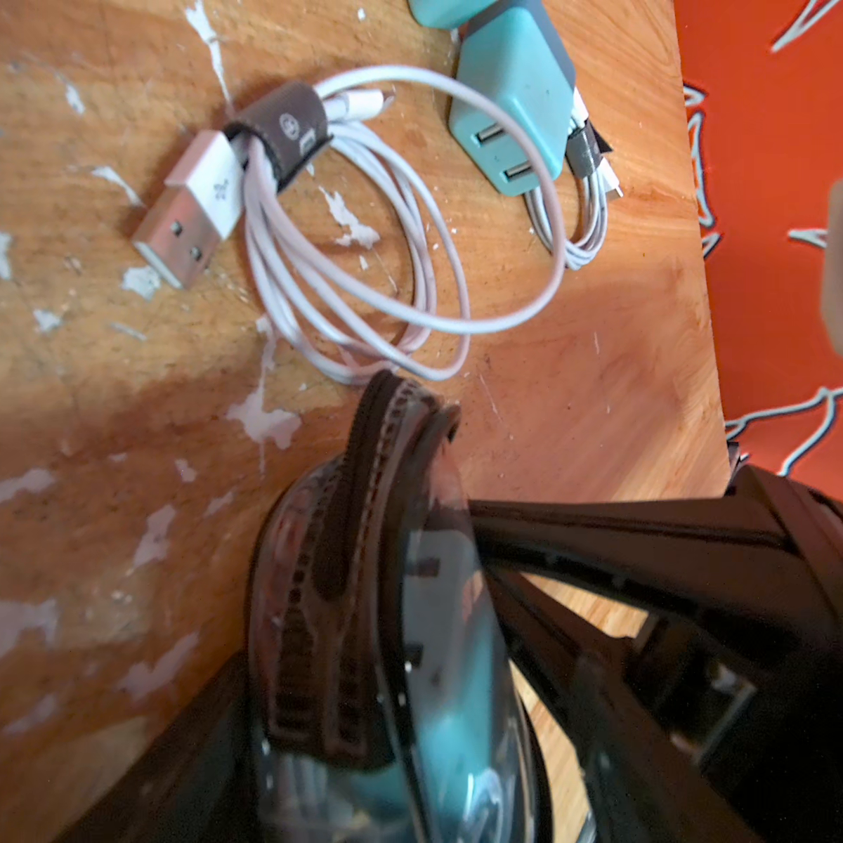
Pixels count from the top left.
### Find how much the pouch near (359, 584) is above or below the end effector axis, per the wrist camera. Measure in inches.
Target offset 1.3 inches up.

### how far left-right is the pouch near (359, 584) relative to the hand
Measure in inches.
Just about 0.3 inches to the left.

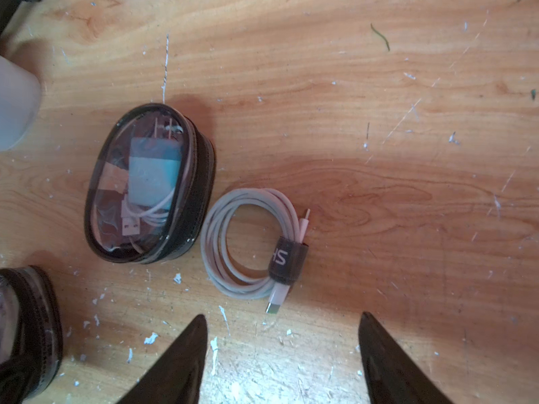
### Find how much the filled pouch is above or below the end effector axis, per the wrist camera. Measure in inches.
Target offset 1.0 inches up.

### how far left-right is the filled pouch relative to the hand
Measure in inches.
Just about 3.8 inches to the left.

